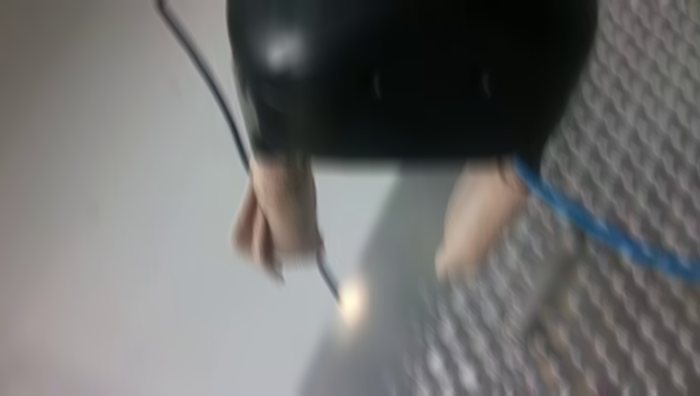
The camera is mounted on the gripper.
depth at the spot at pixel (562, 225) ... 12.6 in.
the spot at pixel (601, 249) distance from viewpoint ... 12.2 in.
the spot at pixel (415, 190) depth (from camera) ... 13.9 in.
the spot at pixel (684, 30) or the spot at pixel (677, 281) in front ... The spot at pixel (677, 281).
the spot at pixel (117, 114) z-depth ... 17.4 in.
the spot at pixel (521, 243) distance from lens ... 12.6 in.
